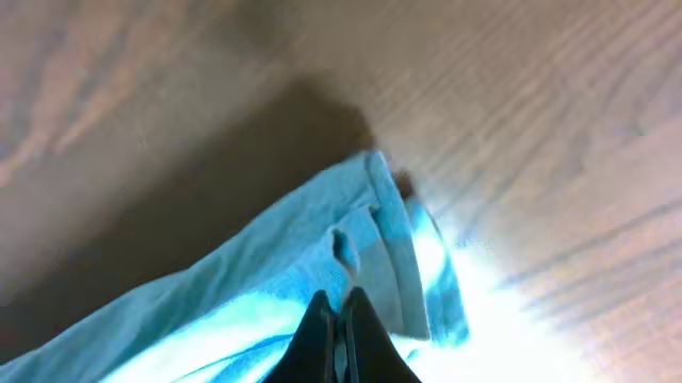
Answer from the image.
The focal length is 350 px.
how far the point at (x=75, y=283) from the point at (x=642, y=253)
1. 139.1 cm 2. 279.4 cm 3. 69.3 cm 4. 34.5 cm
4. 34.5 cm

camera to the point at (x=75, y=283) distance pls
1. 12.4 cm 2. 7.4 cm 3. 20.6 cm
3. 20.6 cm

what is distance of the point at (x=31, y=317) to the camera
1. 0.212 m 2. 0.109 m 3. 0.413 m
1. 0.212 m

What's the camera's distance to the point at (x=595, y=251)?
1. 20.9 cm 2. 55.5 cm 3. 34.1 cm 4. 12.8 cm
1. 20.9 cm

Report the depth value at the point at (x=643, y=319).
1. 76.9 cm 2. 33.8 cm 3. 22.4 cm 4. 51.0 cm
3. 22.4 cm

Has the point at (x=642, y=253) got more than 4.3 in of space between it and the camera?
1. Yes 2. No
1. Yes

